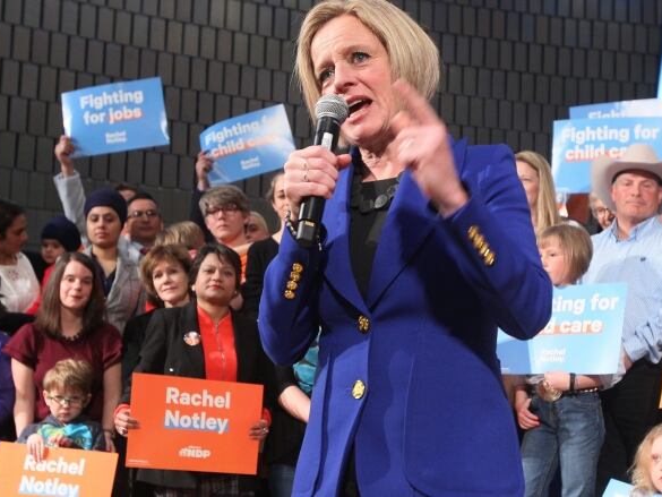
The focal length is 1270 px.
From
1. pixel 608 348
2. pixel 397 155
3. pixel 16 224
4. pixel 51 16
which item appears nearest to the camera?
pixel 397 155

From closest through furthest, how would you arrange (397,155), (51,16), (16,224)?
(397,155) < (16,224) < (51,16)

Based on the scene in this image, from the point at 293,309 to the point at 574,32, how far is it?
9.05 meters

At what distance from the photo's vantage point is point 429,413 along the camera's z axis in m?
1.67

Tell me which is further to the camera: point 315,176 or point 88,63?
point 88,63

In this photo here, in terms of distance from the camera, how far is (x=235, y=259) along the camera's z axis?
198 inches

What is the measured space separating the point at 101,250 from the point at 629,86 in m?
5.68

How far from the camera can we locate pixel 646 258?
187 inches

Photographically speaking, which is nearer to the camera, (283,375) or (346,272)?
(346,272)

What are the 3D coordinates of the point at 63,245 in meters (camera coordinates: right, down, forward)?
(-1.40, -0.02, 6.69)

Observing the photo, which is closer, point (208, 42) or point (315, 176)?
point (315, 176)

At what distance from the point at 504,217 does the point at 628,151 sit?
3.72 metres

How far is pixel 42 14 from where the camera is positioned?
8863 mm

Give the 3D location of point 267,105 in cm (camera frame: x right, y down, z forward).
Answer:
(-48, -107, 952)

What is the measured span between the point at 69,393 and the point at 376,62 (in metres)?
3.28

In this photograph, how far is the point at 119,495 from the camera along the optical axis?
4824 mm

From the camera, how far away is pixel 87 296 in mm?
5260

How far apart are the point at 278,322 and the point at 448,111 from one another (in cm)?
840

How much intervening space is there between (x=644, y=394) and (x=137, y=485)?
1896 mm

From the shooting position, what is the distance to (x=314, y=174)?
173cm

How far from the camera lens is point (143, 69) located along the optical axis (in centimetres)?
917

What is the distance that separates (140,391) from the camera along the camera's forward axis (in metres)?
4.58

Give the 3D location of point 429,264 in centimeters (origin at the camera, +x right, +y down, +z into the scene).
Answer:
(14, 2, 174)
